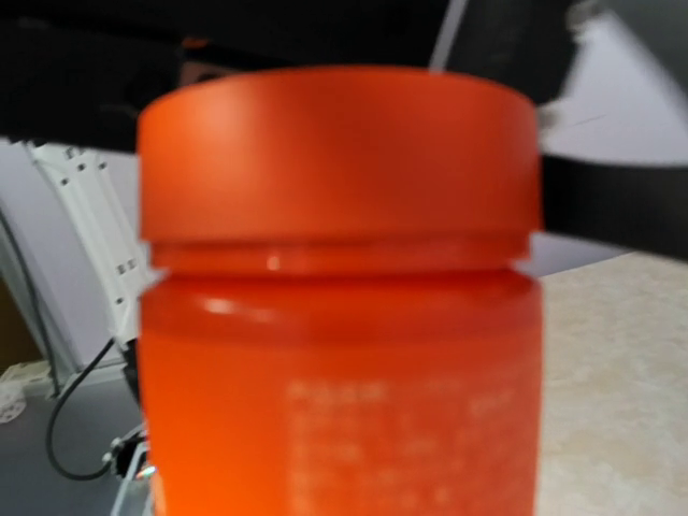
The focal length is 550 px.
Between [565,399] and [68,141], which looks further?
[565,399]

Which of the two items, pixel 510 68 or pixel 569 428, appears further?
pixel 569 428

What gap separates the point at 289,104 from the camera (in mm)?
49

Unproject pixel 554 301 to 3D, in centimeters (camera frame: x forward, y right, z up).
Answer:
(62.9, 25.7, -5.2)

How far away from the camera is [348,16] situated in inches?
3.86

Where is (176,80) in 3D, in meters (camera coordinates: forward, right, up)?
(0.084, -0.026, 0.029)

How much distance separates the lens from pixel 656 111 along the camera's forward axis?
652 millimetres

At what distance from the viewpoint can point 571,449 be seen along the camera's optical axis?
0.425 metres

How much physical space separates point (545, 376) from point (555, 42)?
0.486 m

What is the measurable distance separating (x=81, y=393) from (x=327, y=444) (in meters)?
0.750

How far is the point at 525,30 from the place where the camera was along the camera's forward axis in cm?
8.4

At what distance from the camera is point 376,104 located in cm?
4.9

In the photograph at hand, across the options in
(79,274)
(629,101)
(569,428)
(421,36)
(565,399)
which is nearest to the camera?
(421,36)

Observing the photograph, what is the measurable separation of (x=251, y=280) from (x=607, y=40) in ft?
2.338

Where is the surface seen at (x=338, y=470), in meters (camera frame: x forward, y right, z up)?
(0.050, 0.000, -0.020)

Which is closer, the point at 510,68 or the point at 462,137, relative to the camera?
the point at 462,137

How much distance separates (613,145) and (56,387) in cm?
82.3

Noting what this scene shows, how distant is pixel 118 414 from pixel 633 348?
1.935 feet

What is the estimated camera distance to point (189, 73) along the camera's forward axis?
92mm

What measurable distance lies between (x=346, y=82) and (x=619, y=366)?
539 mm

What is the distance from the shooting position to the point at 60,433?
0.620m

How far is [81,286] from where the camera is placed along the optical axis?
2.320 ft

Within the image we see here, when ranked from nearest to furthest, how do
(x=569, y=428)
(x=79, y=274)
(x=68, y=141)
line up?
(x=68, y=141), (x=569, y=428), (x=79, y=274)
